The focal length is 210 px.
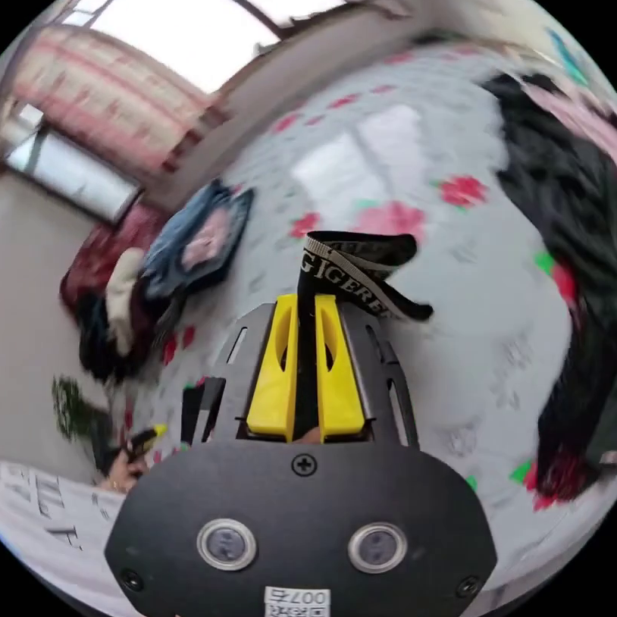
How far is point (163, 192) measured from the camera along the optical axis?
1.26 metres

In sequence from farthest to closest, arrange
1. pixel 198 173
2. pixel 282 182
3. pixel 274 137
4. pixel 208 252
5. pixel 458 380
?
pixel 198 173, pixel 274 137, pixel 282 182, pixel 208 252, pixel 458 380

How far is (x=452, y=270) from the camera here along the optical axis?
23.7 centimetres

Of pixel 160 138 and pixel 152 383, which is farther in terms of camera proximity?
pixel 160 138

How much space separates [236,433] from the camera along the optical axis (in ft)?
0.19

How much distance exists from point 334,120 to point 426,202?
0.56m

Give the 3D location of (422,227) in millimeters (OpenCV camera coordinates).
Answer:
(172, -120, 279)

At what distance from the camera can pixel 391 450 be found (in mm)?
48

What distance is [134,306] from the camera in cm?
56.4

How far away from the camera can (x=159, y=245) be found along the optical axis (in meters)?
0.49

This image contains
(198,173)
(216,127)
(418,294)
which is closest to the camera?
(418,294)

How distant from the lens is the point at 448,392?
0.20 meters

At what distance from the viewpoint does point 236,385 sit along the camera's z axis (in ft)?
0.23

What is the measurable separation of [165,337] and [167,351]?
8.1 cm

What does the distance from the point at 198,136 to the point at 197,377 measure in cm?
148.0

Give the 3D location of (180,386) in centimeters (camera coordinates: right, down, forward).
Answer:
(-35.0, 21.8, 50.0)

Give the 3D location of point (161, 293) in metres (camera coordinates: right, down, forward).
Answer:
(-0.397, -0.038, 0.491)

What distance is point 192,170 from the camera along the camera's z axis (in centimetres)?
120.7

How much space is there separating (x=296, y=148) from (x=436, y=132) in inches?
19.18

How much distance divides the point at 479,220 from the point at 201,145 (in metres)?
1.61

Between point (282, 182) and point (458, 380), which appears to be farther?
point (282, 182)

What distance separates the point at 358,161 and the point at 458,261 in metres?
0.34

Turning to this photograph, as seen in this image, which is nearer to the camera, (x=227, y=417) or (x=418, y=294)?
(x=227, y=417)
